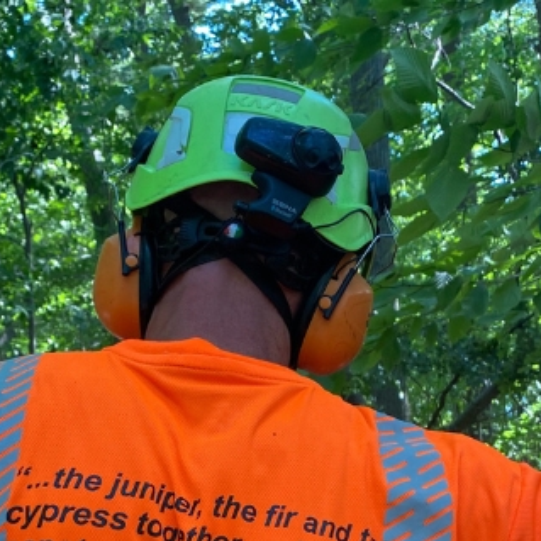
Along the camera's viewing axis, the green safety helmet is 5 feet out.
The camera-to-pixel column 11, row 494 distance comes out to 4 feet.
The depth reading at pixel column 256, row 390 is 5 feet.
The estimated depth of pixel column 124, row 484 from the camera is 4 feet.
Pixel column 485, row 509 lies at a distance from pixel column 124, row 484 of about 1 foot.
